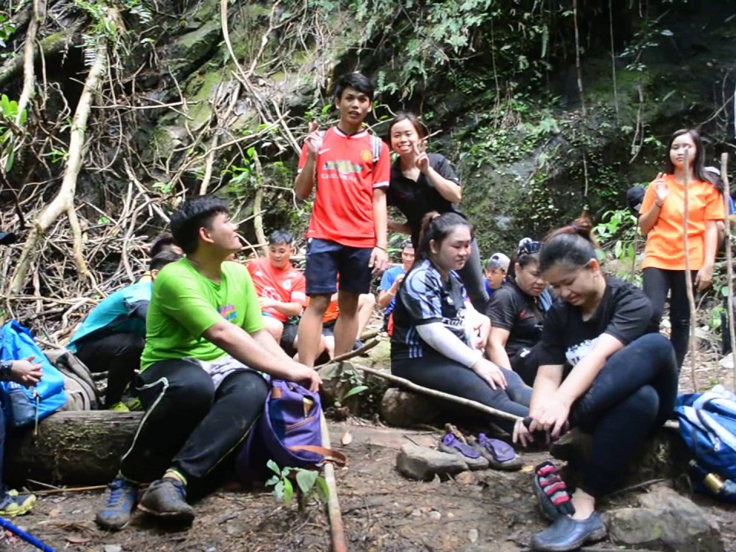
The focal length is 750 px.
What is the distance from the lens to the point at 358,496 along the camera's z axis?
3438 millimetres

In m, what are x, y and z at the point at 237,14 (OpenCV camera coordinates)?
(-1.88, -3.76, 10.71)

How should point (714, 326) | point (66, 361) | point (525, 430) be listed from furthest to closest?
point (714, 326) → point (66, 361) → point (525, 430)

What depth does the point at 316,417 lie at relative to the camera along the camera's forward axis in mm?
3655

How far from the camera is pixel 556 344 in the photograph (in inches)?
131

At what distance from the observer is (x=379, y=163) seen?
4654mm

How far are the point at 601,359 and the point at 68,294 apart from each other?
5.97 meters

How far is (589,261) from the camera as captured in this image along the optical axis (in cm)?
313

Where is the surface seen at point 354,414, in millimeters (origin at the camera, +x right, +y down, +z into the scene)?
(-86, 871, 4711)

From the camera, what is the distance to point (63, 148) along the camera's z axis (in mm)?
9440

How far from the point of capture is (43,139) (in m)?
9.17

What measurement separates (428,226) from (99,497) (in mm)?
2307

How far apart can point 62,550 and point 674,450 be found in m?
2.69

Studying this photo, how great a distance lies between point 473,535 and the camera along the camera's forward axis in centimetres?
311

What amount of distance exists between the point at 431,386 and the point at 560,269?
141cm

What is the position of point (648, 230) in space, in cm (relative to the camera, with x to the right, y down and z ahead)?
(187, -30, 507)

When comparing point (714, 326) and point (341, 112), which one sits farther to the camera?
point (714, 326)

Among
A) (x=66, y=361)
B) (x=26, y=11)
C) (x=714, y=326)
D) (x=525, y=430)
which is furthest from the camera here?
(x=26, y=11)

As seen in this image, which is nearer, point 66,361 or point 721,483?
point 721,483

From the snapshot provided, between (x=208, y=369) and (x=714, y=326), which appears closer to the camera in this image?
(x=208, y=369)

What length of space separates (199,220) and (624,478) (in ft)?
7.41

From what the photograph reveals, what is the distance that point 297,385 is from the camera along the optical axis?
3720 mm

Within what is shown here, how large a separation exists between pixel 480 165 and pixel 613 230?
5.85 ft
